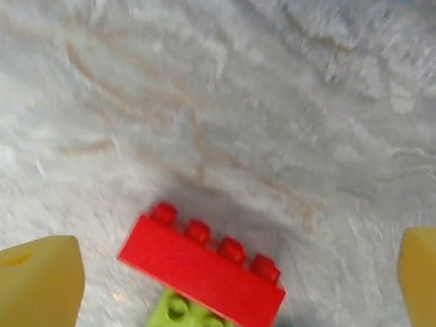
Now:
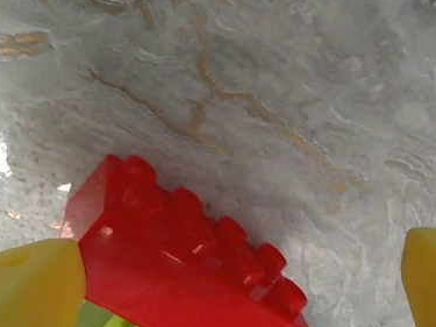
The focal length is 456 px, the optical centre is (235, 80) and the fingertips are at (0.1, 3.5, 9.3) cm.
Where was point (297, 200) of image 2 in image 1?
[279, 224]
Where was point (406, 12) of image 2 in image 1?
[316, 89]
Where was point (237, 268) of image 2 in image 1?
[229, 250]
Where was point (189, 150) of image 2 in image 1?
[199, 196]
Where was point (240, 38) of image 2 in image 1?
[217, 123]
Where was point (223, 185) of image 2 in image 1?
[226, 218]
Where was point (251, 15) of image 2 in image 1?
[221, 109]
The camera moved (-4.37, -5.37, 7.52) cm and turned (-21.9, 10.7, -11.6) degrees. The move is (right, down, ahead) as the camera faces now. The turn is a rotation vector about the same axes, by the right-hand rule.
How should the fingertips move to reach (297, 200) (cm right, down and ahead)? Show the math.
Same point in image 1: (279, 224)
Lens distortion: small
Corrected for the turn = (279, 224) rotated by (21.9, -10.7, 11.6) degrees = (182, 43)
Disparity in y = 43 - 200 = -157 px
Pixels from centre = 43 - 80 = -37 px
Depth = (focal length * move down - pixels from centre * move ahead) / disparity = (456 * (-5.37) - (-37) * 7.52) / (-157) = (-2448.72 - (-278.24)) / (-157) = -2170.48 / (-157) = 13.8 cm
Right of the camera = (x - centre x) * depth / focal length = (297 - 235) * 13.8 / 456 = 1.9 cm
Down from the camera = (y - centre y) * depth / focal length = (200 - 80) * 13.8 / 456 = 3.6 cm
Offset = (right, down, depth) - fingertips = (1.9, 3.6, 13.8) - (0.1, 3.5, 9.3) = (1.8, 0.1, 4.5) cm
Would closing now pinch that exact spot? no
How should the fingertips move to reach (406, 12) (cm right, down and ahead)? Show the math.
Same point in image 1: (316, 89)
Lens distortion: small
Corrected for the turn = (316, 89) rotated by (21.9, -10.7, 11.6) degrees = (247, -82)
Disparity in x = 247 - 406 = -159 px
Pixels from centre = 247 - 235 = 12 px
Depth = (focal length * move right - pixels from centre * move ahead) / disparity = (456 * (-4.37) - 12 * 7.52) / (-159) = (-1992.72 - 90.24) / (-159) = -2082.96 / (-159) = 13.1 cm
Right of the camera = (x - centre x) * depth / focal length = (406 - 235) * 13.1 / 456 = 4.9 cm
Down from the camera = (y - centre y) * depth / focal length = (12 - 80) * 13.1 / 456 = -2.0 cm
Offset = (right, down, depth) - fingertips = (4.9, -2.0, 13.1) - (0.1, 3.5, 9.3) = (4.8, -5.5, 3.8) cm
Would closing now pinch that exact spot? no
